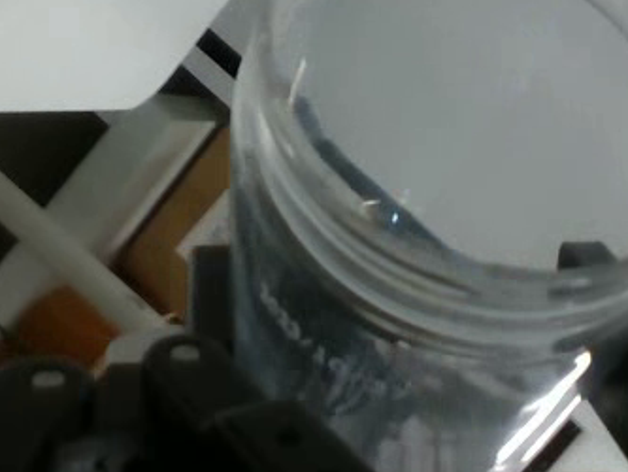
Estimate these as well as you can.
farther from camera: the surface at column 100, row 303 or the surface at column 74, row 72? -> surface at column 100, row 303
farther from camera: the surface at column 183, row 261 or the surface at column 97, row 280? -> surface at column 183, row 261
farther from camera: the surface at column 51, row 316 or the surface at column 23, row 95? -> surface at column 51, row 316
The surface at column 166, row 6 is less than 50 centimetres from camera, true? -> Nope
